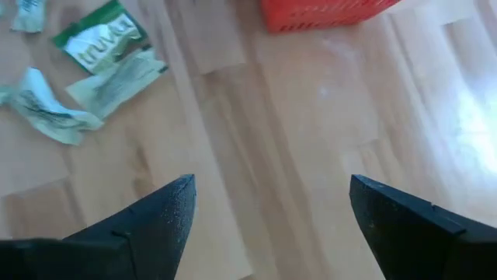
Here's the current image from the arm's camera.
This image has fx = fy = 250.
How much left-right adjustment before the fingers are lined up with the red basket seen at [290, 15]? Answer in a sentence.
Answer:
My estimate is 15 mm right.
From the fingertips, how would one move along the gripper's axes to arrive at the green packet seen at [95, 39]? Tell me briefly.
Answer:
Approximately 116 mm left, 61 mm up and 85 mm forward.
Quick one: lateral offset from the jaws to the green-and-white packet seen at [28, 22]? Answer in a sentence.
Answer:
It comes to 161 mm left.
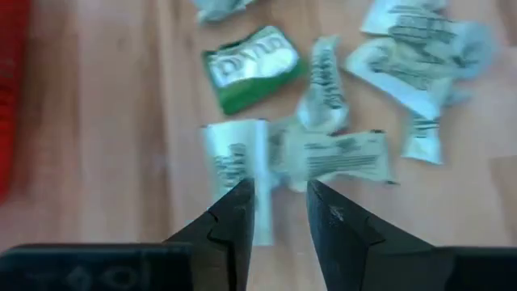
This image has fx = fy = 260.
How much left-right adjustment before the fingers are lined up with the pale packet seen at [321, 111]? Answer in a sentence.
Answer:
My estimate is 23 mm right.
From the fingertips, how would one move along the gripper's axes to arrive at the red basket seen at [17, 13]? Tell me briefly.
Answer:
Approximately 137 mm left, 75 mm up and 54 mm forward.
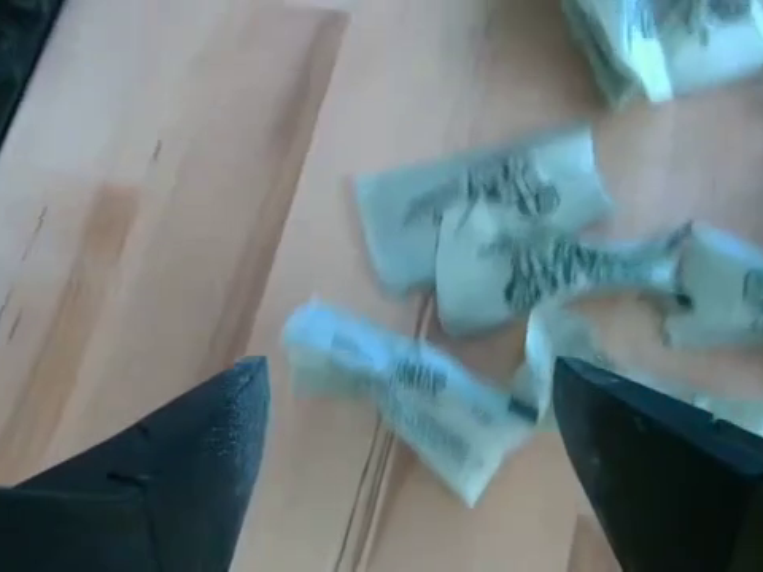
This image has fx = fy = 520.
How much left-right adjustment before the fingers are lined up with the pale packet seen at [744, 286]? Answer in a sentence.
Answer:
My estimate is 75 mm right.
